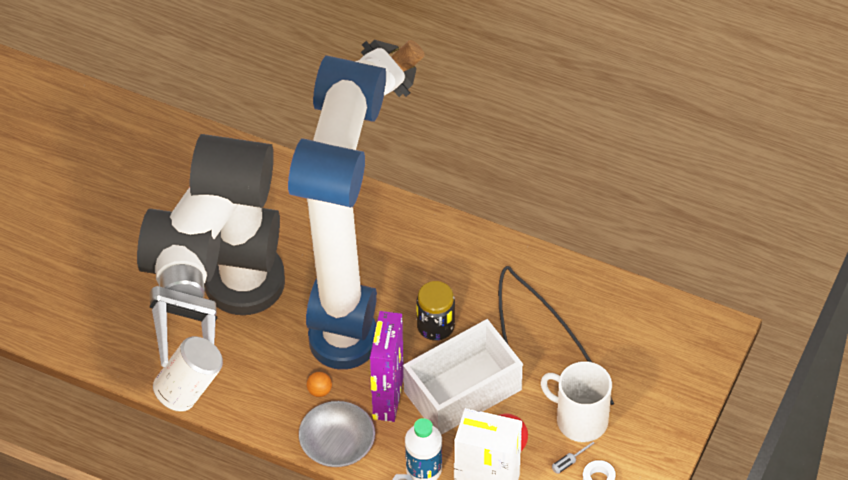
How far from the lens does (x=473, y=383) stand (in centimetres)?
469.5

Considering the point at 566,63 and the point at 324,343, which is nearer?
the point at 324,343

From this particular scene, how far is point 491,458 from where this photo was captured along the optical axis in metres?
4.447

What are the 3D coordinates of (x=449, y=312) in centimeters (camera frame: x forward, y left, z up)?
(468.9, -4.3, -12.3)

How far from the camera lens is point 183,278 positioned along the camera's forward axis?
450.3cm

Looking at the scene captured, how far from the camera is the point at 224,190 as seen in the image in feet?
14.786

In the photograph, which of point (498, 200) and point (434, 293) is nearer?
point (434, 293)

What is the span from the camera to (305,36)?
611.9cm

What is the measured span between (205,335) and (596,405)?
65.0 cm

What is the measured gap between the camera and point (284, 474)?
5.478 metres

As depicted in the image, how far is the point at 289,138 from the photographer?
5957mm

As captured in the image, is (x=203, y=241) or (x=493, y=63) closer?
(x=203, y=241)

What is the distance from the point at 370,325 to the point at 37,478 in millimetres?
725

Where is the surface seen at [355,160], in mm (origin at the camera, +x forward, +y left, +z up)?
(4257, 105, 122)

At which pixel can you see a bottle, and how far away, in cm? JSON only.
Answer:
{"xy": [423, 451], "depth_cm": 450.8}

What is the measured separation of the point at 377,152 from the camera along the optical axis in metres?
5.934

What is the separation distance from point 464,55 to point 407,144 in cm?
27.4

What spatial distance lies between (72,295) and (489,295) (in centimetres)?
72.5
